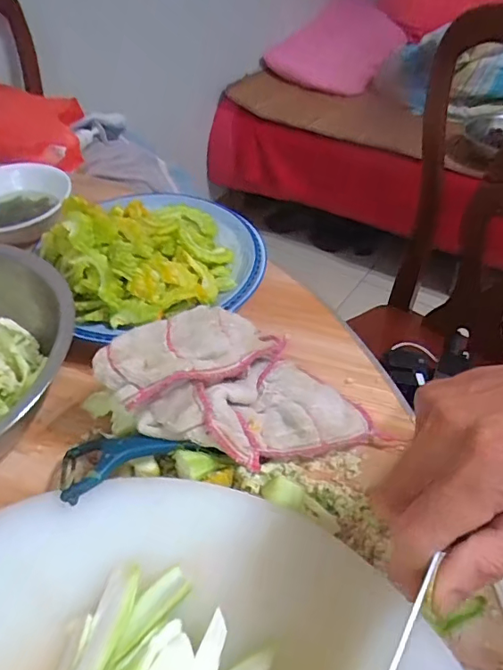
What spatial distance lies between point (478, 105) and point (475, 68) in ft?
0.587

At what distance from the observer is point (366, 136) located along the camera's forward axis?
167.1 centimetres

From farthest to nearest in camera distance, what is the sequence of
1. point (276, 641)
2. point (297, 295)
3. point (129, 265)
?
point (297, 295) → point (129, 265) → point (276, 641)

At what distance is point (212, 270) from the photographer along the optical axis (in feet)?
1.680

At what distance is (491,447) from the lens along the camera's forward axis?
0.661 feet

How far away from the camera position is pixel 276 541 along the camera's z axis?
32.5 centimetres

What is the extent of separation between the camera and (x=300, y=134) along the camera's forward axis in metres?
1.478

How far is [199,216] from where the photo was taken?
55.8 cm

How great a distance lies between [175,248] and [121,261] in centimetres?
6.3

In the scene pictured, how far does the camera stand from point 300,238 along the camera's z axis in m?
1.752

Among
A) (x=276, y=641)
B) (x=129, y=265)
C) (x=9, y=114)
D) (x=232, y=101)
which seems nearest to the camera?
(x=276, y=641)

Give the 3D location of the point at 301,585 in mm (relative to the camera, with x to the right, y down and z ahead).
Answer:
(31, 154, 309)

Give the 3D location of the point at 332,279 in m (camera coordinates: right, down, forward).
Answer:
(0.271, -0.187, 1.690)

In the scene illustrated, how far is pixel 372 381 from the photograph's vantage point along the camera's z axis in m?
0.451

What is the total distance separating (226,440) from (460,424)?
0.615 ft

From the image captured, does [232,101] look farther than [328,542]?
Yes

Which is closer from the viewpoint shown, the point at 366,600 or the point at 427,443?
the point at 427,443

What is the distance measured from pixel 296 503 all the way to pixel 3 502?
22.3 centimetres

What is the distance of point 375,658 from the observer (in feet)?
0.914

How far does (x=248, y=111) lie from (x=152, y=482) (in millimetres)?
1392

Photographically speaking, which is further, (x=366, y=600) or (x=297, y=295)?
(x=297, y=295)

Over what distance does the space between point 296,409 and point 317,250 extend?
4.328 ft

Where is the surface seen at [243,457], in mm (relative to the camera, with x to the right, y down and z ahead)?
(-5, 89, 364)
